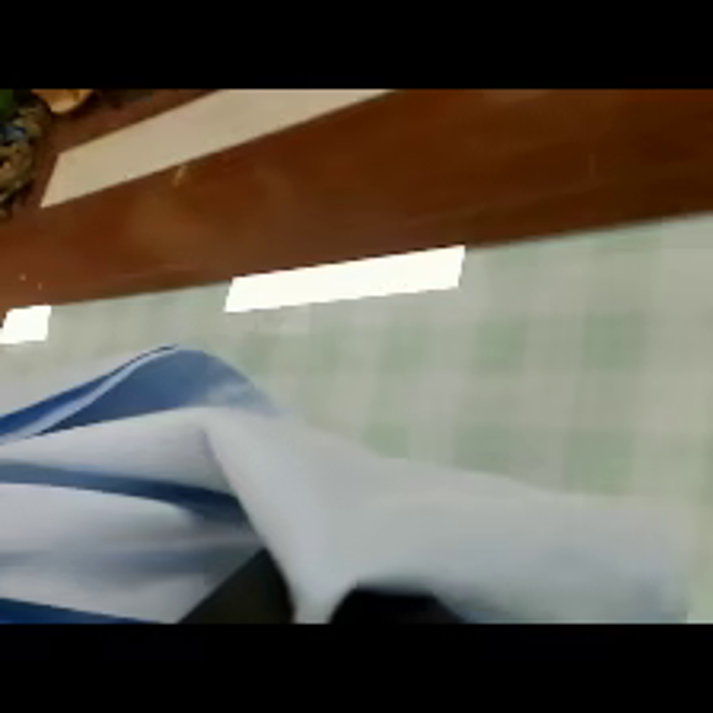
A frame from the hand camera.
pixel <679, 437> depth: 41 cm
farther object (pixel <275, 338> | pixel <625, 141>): pixel <275, 338>
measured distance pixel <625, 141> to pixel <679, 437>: 22 cm
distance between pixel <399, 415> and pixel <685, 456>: 19 cm
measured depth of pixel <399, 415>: 52 cm
